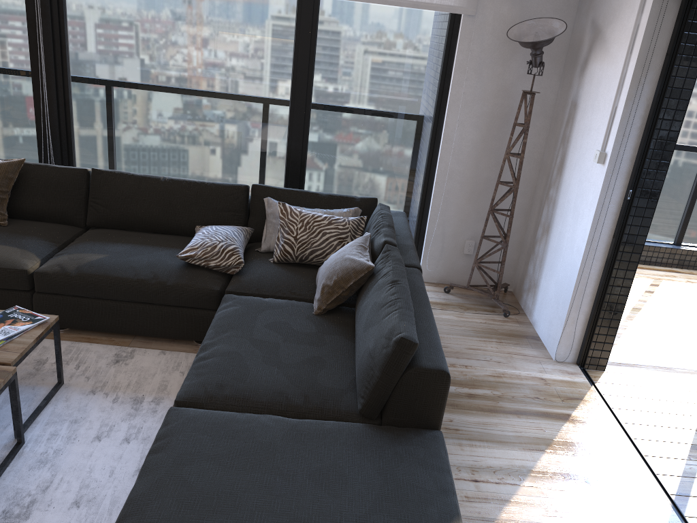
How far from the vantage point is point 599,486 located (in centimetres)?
252

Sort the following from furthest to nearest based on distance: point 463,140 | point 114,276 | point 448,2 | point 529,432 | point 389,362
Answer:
point 463,140, point 448,2, point 114,276, point 529,432, point 389,362

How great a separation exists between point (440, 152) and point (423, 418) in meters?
2.29

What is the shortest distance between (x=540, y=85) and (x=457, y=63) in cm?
56

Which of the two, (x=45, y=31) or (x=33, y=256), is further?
(x=45, y=31)

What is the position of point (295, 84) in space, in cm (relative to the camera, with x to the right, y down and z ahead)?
(-35, -121, 392)

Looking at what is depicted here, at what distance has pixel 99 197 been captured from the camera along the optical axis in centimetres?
362

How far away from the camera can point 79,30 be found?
12.6 feet

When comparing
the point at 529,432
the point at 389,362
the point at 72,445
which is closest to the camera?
the point at 389,362

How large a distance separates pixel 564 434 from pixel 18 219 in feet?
10.8

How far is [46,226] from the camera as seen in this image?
3.58m

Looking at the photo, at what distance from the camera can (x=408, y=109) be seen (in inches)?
158

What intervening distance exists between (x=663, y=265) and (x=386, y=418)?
13.8 feet

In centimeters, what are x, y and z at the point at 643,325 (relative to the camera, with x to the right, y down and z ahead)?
(204, 38, 418)

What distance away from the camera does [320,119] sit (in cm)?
403

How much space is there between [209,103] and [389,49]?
1231 millimetres

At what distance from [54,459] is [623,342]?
331 cm

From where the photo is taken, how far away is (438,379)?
212 centimetres

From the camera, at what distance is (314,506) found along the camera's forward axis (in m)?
1.73

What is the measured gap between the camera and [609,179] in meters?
3.08

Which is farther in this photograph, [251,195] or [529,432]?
[251,195]

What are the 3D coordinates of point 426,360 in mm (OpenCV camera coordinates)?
(279, 321, 2161)

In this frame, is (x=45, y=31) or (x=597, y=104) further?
(x=45, y=31)
